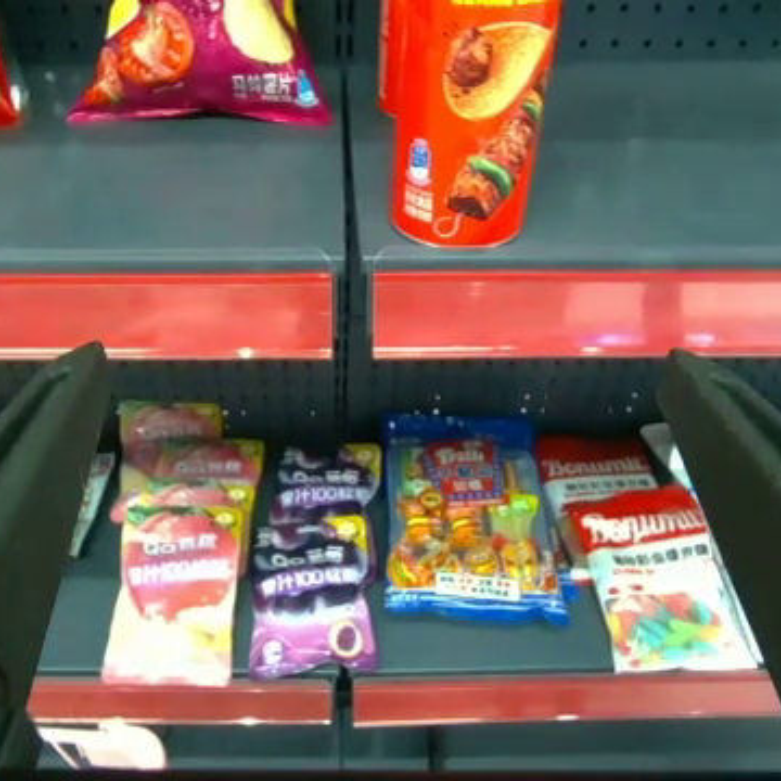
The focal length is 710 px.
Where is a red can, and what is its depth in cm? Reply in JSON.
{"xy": [478, 46], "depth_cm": 27.7}
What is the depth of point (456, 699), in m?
0.61
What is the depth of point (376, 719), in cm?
61.5
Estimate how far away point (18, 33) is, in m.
0.54
